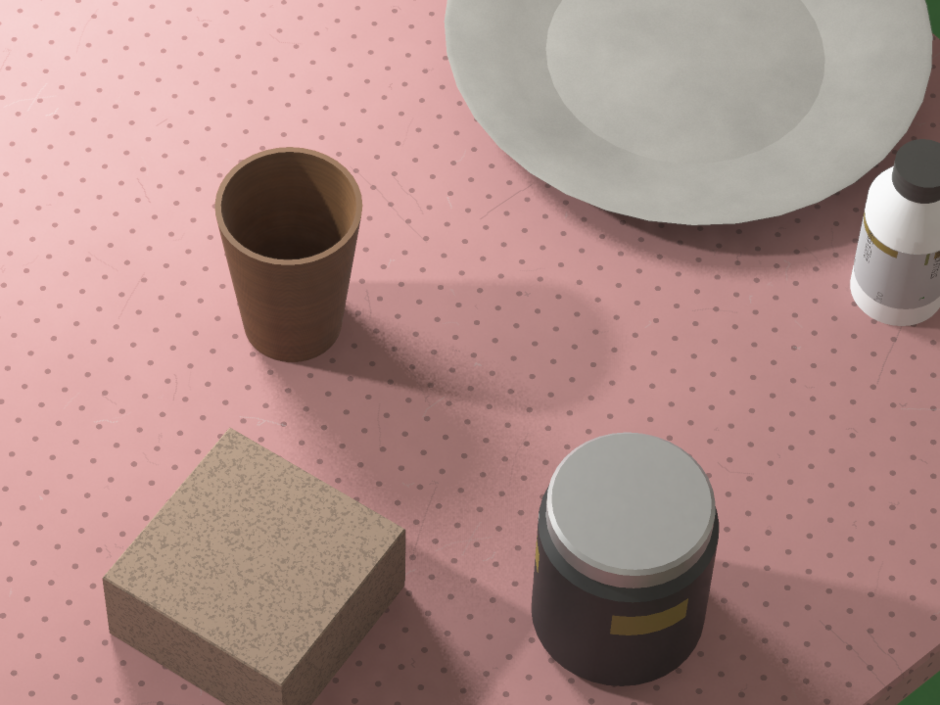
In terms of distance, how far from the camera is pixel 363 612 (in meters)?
1.544

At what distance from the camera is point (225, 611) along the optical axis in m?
1.510

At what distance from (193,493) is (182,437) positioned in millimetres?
85

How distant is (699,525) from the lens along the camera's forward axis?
1483mm

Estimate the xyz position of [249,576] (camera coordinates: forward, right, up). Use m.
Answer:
(1.521, -0.102, -0.104)

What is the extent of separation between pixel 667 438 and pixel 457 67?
242 mm

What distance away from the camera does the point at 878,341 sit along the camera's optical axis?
5.481 ft

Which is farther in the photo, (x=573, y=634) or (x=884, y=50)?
(x=884, y=50)

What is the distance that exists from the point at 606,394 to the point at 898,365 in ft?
0.492

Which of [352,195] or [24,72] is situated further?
[24,72]

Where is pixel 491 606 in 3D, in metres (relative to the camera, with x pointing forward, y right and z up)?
(1.577, 0.010, -0.122)

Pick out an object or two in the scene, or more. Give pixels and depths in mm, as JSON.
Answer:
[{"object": "box", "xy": [255, 578], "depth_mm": 1521}, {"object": "cup", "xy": [290, 224], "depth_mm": 1645}]

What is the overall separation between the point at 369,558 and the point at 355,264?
0.704ft

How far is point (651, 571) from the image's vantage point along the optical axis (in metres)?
1.470

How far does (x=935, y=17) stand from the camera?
3.007 m

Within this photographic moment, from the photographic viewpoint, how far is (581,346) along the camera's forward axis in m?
1.664

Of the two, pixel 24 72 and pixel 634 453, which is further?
pixel 24 72

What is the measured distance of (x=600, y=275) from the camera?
168.9 cm
